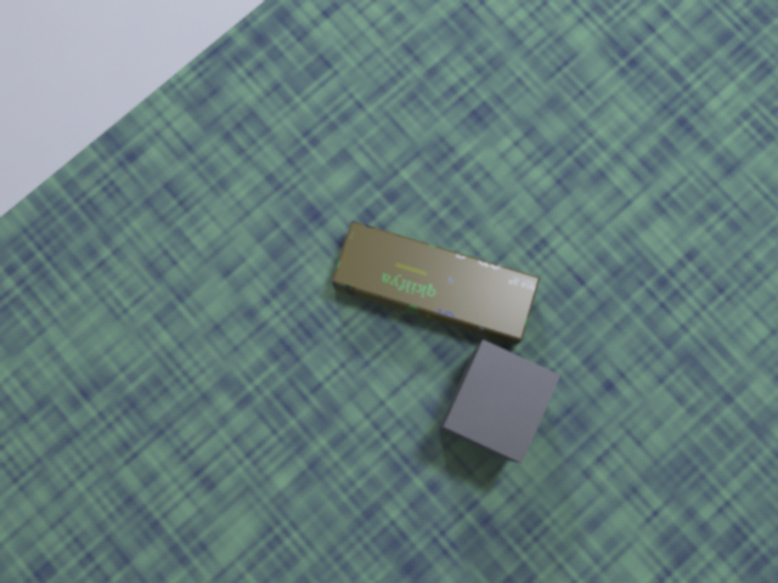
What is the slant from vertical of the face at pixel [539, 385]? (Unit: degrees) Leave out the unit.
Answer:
90
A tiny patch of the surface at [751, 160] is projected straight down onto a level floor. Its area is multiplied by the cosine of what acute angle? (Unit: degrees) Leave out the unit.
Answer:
0
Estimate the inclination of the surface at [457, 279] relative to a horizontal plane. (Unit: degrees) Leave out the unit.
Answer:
0
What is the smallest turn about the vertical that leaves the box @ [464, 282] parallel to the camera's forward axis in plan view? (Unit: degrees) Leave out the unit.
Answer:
70
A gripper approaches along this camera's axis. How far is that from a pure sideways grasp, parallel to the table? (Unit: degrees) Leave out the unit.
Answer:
81
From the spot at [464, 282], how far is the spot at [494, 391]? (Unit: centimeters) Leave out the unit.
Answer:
5
